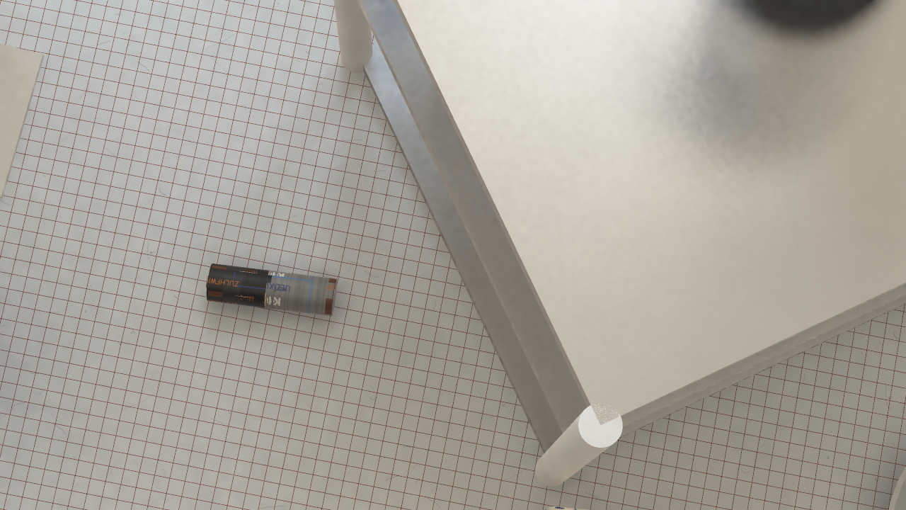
- What's the spatial distance between pixel (149, 261) and the battery at (271, 290)? [cm] Number only.
= 7.5
- how much farther is pixel (488, 326) compared to pixel (816, 323)
[cm] Number only.
= 26.5
- Between pixel (487, 278) and pixel (601, 178), how far is it? [cm] Number only.
= 26.8
- If I drew a straight line from pixel (441, 84) to pixel (816, 323), how long would it be? [cm] Number only.
= 18.7
- is the battery at (271, 290) further away than 77 cm from cam
(yes/no)
= yes
